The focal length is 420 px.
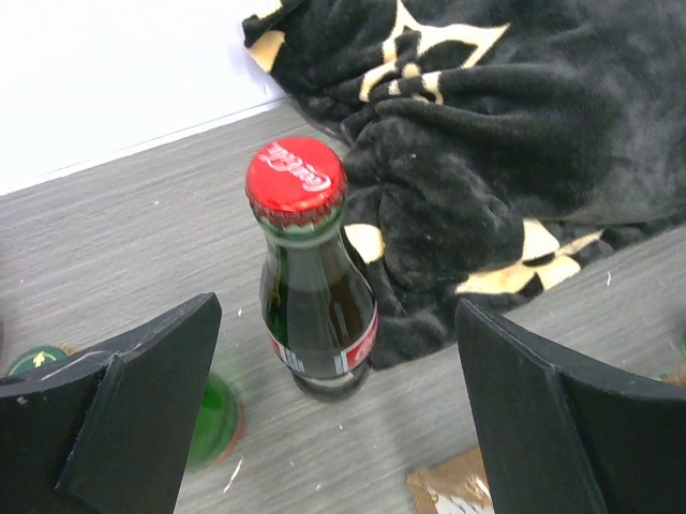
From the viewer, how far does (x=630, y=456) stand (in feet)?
0.201

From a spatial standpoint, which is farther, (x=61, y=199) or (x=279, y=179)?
(x=61, y=199)

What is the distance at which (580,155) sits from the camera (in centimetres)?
27.7

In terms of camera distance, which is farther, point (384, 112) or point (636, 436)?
point (384, 112)

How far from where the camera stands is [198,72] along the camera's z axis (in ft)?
1.370

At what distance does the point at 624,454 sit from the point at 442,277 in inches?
11.01

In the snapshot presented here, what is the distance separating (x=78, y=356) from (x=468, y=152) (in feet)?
0.964

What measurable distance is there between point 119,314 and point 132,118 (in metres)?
0.207

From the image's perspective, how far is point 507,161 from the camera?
0.307m

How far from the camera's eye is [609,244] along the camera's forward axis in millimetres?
359

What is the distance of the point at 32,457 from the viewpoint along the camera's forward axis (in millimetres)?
61

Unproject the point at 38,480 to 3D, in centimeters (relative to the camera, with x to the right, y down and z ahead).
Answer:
(-4.7, 3.4, 6.4)

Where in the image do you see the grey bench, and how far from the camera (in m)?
(130, 246), 0.382 m

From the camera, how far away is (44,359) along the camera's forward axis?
148mm

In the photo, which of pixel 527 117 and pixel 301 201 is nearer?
pixel 301 201

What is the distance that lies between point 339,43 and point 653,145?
268 millimetres

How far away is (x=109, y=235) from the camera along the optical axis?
0.388 meters

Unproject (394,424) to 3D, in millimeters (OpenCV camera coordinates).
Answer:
(38, 123, 311)
